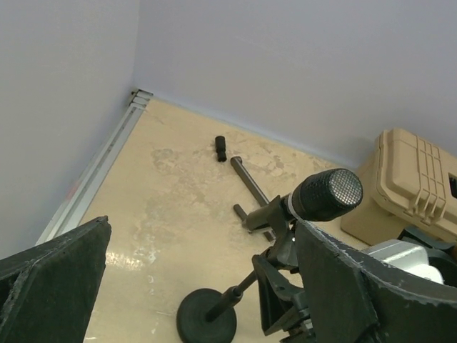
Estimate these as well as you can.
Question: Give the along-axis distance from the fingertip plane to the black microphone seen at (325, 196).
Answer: About 7.4 centimetres.

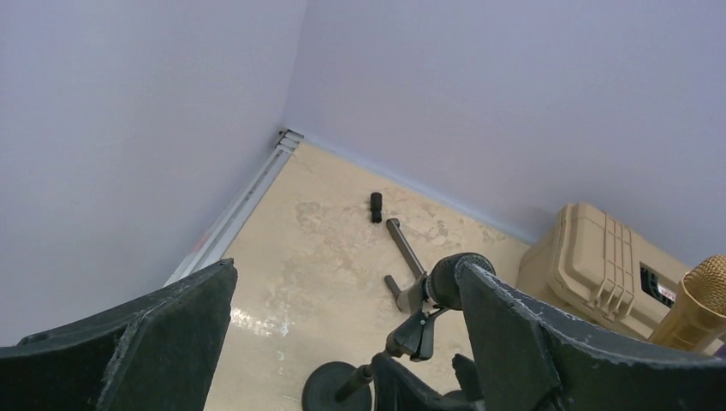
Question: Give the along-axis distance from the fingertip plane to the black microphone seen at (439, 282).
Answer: About 8.1 centimetres.

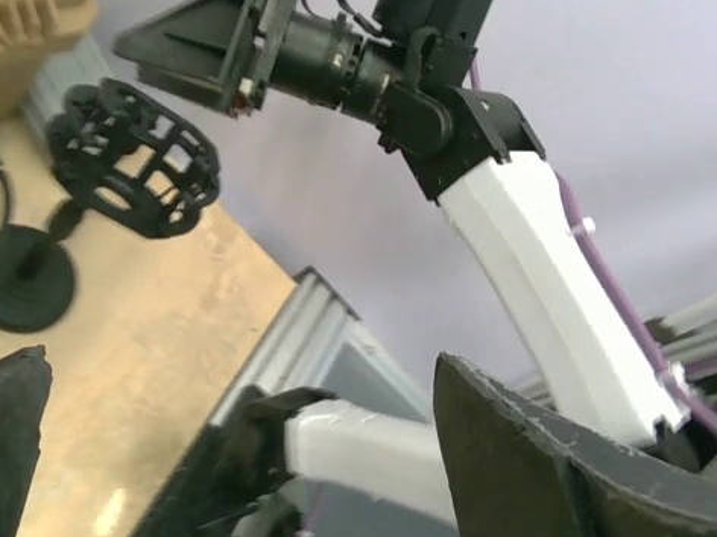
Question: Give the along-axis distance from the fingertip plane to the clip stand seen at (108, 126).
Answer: About 23.0 centimetres.

